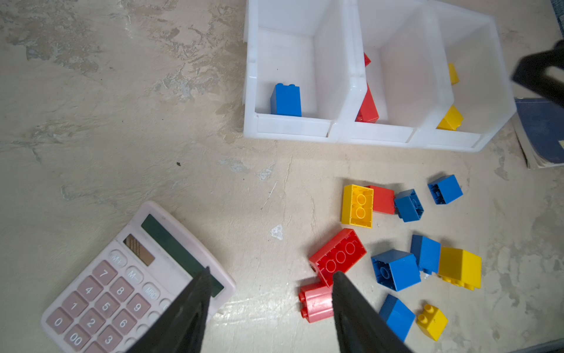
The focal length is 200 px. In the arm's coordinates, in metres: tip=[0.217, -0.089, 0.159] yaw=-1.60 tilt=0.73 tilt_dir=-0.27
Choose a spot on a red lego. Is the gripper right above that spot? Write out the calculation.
Red lego: at (341, 253)
Going straight down, the gripper lands at: (243, 248)
Offset right in the picture ≈ 0.118 m
Offset up in the picture ≈ -0.007 m
Picture right, in the arm's axes = (cos(yaw), sin(yaw)) = (cos(-1.60), sin(-1.60)) = (-0.029, -1.000)
Picture up, in the arm's axes = (-sin(yaw), cos(yaw)) = (1.000, -0.029)
Move = offset right · picture right + offset up · picture up = 0.118 · (-0.029, -1.000) + (-0.007) · (1.000, -0.029) = (-0.010, -0.118) m
Target = tip + move = (0.217, -0.089) + (-0.010, -0.118) = (0.207, -0.207) m
Length of the move = √((-0.010)² + (-0.118)²) = 0.118 m
Lined up (within 0.02 m)? 0.118 ≥ 0.02, so no
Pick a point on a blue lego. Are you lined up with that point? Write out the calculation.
Blue lego: at (396, 270)
Going straight down, the gripper lands at: (243, 248)
Offset right in the picture ≈ 0.184 m
Offset up in the picture ≈ -0.026 m
Picture right, in the arm's axes = (cos(yaw), sin(yaw)) = (cos(-1.60), sin(-1.60)) = (-0.029, -1.000)
Picture up, in the arm's axes = (-sin(yaw), cos(yaw)) = (1.000, -0.029)
Move = offset right · picture right + offset up · picture up = 0.184 · (-0.029, -1.000) + (-0.026) · (1.000, -0.029) = (-0.031, -0.183) m
Target = tip + move = (0.217, -0.089) + (-0.031, -0.183) = (0.186, -0.272) m
Length of the move = √((-0.031)² + (-0.183)²) = 0.186 m
Lined up (within 0.02 m)? 0.186 ≥ 0.02, so no
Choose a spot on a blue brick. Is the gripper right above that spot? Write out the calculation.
Blue brick: at (445, 189)
Going straight down, the gripper lands at: (243, 248)
Offset right in the picture ≈ 0.299 m
Offset up in the picture ≈ 0.072 m
Picture right, in the arm's axes = (cos(yaw), sin(yaw)) = (cos(-1.60), sin(-1.60)) = (-0.029, -1.000)
Picture up, in the arm's axes = (-sin(yaw), cos(yaw)) = (1.000, -0.029)
Move = offset right · picture right + offset up · picture up = 0.299 · (-0.029, -1.000) + 0.072 · (1.000, -0.029) = (0.063, -0.301) m
Target = tip + move = (0.217, -0.089) + (0.063, -0.301) = (0.280, -0.390) m
Length of the move = √(0.063² + (-0.301)²) = 0.308 m
Lined up (within 0.02 m)? 0.308 ≥ 0.02, so no
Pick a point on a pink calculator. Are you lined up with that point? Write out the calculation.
Pink calculator: at (108, 306)
Going straight down, the gripper lands at: (243, 248)
Offset right in the picture ≈ -0.124 m
Offset up in the picture ≈ -0.043 m
Picture right, in the arm's axes = (cos(yaw), sin(yaw)) = (cos(-1.60), sin(-1.60)) = (-0.029, -1.000)
Picture up, in the arm's axes = (-sin(yaw), cos(yaw)) = (1.000, -0.029)
Move = offset right · picture right + offset up · picture up = -0.124 · (-0.029, -1.000) + (-0.043) · (1.000, -0.029) = (-0.039, 0.125) m
Target = tip + move = (0.217, -0.089) + (-0.039, 0.125) = (0.178, 0.036) m
Length of the move = √((-0.039)² + 0.125²) = 0.131 m
Lined up (within 0.02 m)? 0.131 ≥ 0.02, so no
